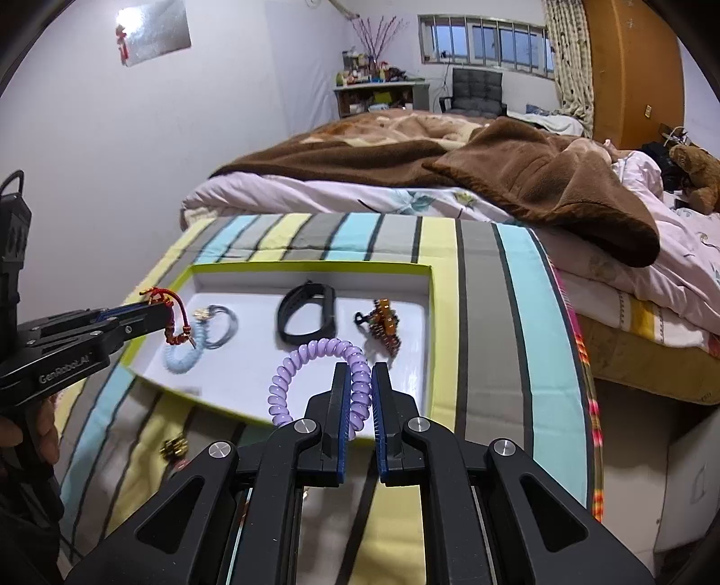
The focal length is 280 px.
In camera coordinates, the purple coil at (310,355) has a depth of 0.138 meters.
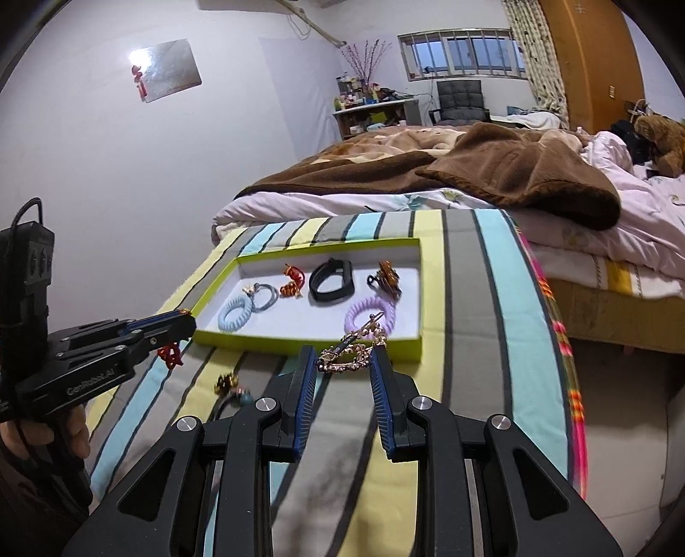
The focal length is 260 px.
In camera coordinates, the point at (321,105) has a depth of 1.991 meters.
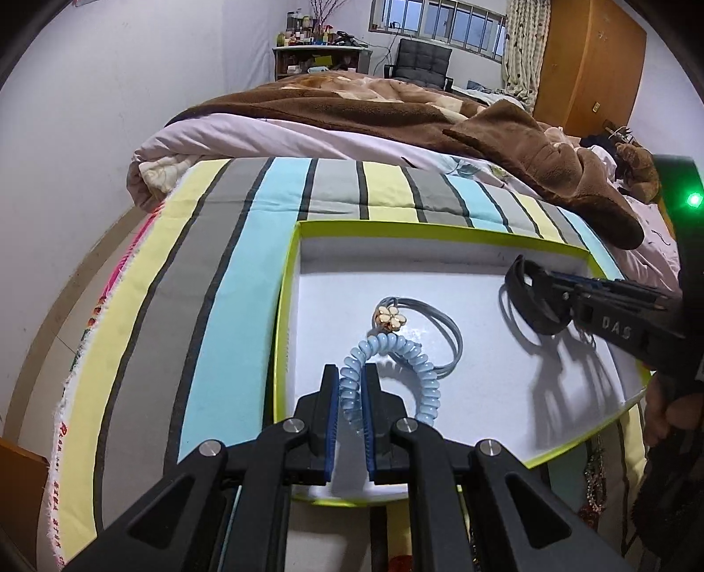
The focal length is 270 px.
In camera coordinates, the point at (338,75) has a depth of 1.084 meters.
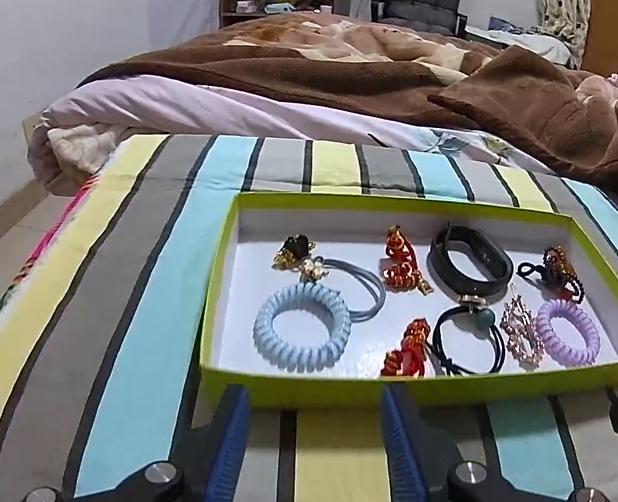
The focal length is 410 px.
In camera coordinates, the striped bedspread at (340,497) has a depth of 0.159 meters.
